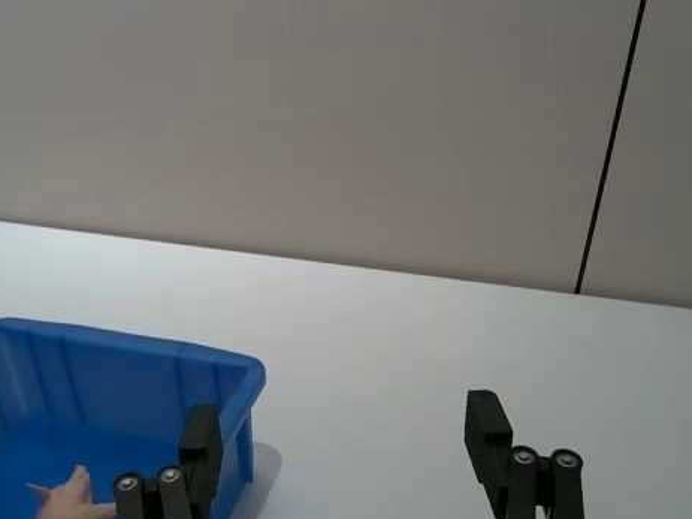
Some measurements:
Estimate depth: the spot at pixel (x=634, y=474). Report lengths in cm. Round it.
roughly 35 cm
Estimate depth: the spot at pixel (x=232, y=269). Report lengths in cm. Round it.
roughly 55 cm
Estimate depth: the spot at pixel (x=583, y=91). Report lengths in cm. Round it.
roughly 46 cm
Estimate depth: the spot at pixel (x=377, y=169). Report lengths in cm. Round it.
roughly 52 cm
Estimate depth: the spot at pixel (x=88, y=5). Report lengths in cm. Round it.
roughly 51 cm
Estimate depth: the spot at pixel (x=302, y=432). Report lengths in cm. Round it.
roughly 37 cm
